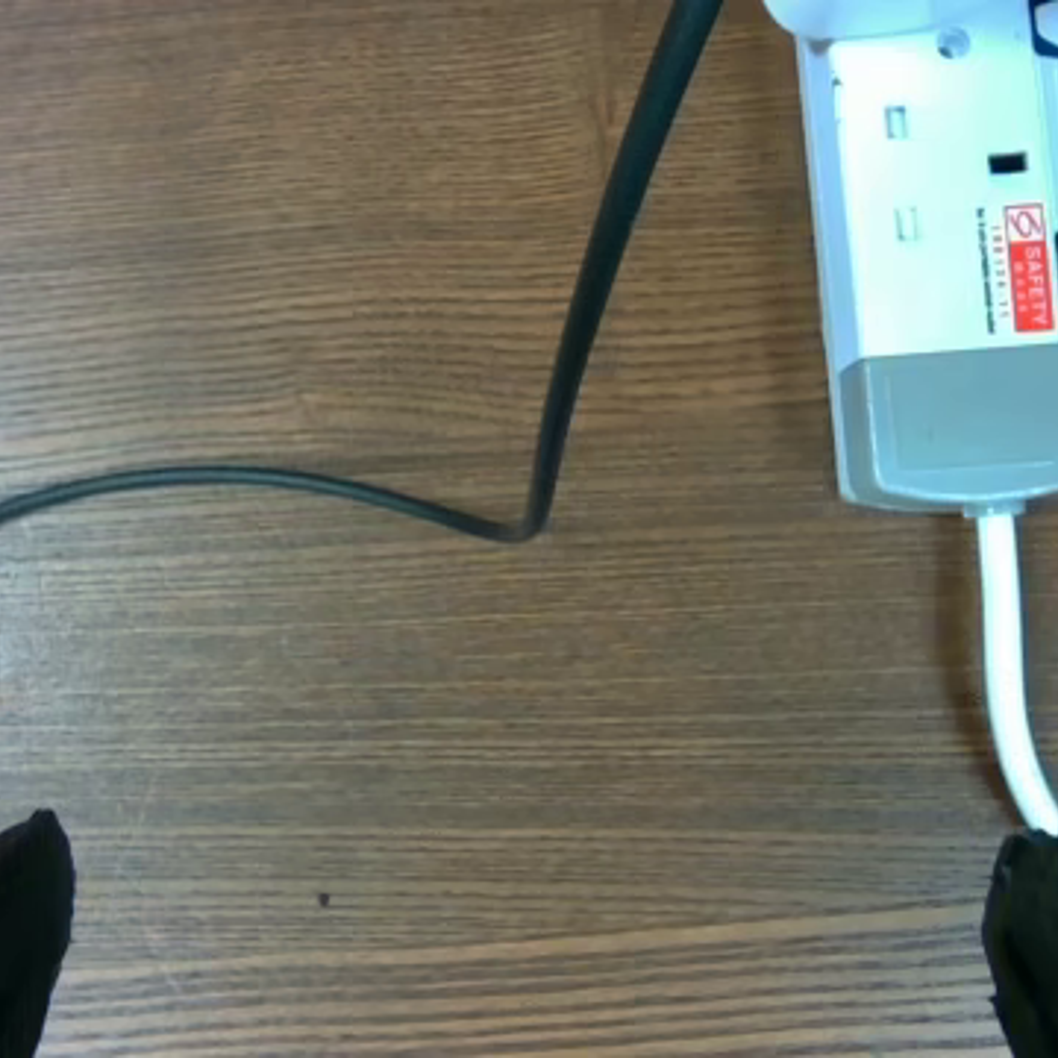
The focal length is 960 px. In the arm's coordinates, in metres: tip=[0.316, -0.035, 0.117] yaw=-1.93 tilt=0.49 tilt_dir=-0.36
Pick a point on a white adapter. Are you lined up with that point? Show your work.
White adapter: at (962, 107)
Going straight down, the gripper lands at: (532, 712)
Gap right in the image ≈ 0.090 m
Gap up in the image ≈ 0.132 m
Image right, in the arm's axes = (cos(yaw), sin(yaw)) = (cos(-1.93), sin(-1.93)) = (-0.352, -0.936)
Image up, in the arm's axes = (-sin(yaw), cos(yaw)) = (0.936, -0.352)
Move = gap right × image right + gap up × image up = 0.090 × (-0.352, -0.936) + 0.132 × (0.936, -0.352) = (0.092, -0.131) m
Target = tip + move = (0.316, -0.035) + (0.092, -0.131) = (0.408, -0.166) m
Distance to move = √(0.092² + (-0.131)²) = 0.160 m
Lined up (within 0.02 m)? 0.160 ≥ 0.02, so no
